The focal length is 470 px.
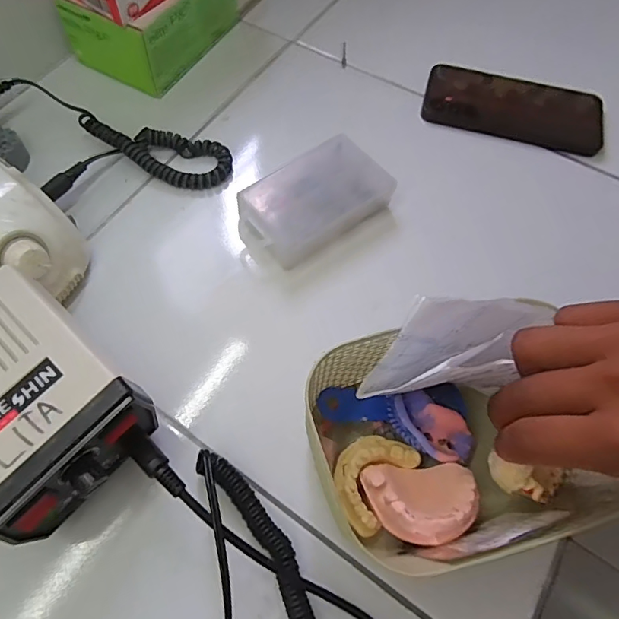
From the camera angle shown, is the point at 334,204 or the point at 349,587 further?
the point at 334,204

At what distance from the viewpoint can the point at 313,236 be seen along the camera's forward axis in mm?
381

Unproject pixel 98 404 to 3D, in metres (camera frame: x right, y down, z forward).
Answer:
(-0.114, 0.051, 0.243)

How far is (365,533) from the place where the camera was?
30.0cm

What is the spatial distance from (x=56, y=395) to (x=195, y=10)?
398mm

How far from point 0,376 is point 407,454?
25.0cm

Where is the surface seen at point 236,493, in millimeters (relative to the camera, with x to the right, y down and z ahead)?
(-49, 117, 304)

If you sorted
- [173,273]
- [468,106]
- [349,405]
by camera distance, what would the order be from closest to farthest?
[349,405], [468,106], [173,273]

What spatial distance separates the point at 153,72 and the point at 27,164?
0.151m

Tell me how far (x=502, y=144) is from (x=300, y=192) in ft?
0.701

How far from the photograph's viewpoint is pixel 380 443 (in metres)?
0.323

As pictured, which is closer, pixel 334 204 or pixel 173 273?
pixel 334 204

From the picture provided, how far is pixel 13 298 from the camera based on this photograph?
0.260 m

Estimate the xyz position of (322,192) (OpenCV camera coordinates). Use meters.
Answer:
(0.008, -0.099, 0.393)

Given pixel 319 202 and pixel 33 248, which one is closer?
pixel 33 248

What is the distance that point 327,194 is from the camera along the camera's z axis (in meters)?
0.393

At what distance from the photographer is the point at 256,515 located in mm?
302

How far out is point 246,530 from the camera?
0.970 feet

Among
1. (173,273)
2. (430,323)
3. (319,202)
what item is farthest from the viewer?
(173,273)

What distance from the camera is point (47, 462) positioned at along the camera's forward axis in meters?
0.229

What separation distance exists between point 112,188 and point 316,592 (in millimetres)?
350

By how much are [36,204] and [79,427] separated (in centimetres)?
17.8

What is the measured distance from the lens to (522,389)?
0.257m
